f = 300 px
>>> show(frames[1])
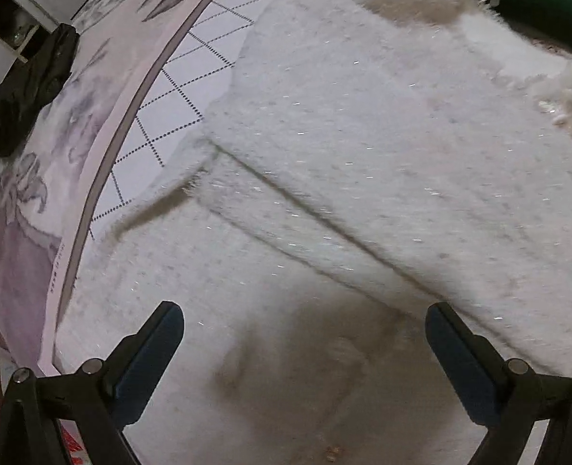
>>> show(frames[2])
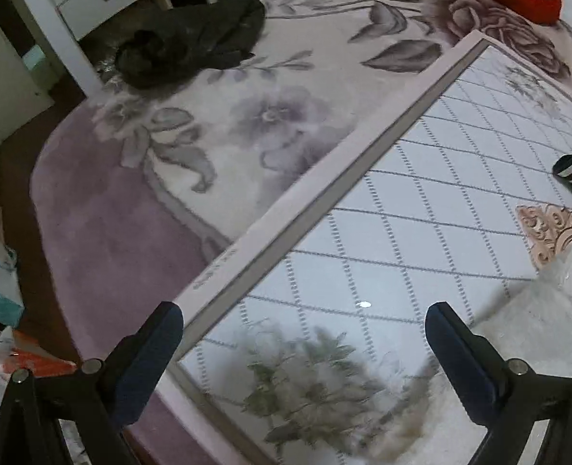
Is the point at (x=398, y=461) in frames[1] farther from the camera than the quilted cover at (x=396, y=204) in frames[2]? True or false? False.
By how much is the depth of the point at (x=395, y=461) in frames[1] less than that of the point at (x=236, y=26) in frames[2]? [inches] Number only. 13.1
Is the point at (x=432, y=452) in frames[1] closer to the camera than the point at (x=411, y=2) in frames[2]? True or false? True.
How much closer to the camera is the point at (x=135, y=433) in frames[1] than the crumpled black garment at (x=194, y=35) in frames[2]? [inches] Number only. 9.8
